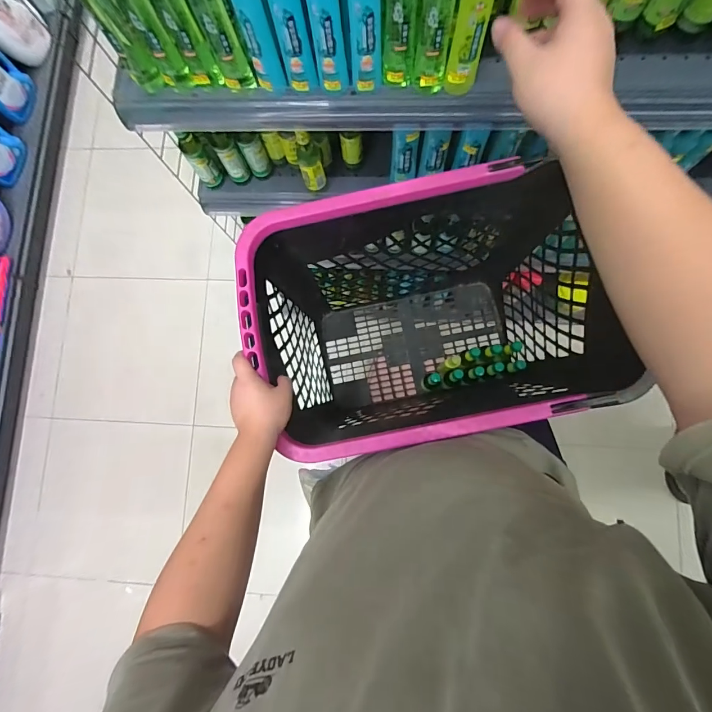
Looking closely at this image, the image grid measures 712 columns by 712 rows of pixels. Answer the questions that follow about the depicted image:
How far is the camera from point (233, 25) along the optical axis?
16.86 inches

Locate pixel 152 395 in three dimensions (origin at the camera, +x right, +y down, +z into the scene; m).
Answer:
(-1.061, 0.204, 1.976)

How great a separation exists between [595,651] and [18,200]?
2098mm

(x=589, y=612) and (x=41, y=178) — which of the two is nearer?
(x=589, y=612)

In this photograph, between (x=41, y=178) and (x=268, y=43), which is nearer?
(x=268, y=43)

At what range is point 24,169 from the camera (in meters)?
1.519

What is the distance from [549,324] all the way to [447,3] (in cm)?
54.7

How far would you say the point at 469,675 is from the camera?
0.183m

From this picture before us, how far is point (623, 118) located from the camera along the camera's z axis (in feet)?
0.922

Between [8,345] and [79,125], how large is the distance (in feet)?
3.380

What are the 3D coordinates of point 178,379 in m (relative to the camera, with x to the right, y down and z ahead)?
(-0.966, 0.130, 2.060)

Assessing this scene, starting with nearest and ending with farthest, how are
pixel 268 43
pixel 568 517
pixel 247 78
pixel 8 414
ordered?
pixel 568 517, pixel 268 43, pixel 247 78, pixel 8 414

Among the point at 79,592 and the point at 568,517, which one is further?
the point at 79,592

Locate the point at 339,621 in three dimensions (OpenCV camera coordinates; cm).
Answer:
(-1.0, 16.2, 23.1)

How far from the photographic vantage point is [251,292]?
0.565 meters

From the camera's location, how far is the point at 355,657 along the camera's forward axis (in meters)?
0.208

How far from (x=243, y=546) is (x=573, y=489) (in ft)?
1.488

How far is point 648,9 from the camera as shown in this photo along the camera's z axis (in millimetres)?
430

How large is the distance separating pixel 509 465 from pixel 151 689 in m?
0.384

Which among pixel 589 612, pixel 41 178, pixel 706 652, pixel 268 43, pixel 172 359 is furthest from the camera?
pixel 172 359

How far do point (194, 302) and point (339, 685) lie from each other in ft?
7.148

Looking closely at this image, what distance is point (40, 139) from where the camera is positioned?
5.172 ft

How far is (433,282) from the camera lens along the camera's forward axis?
982mm
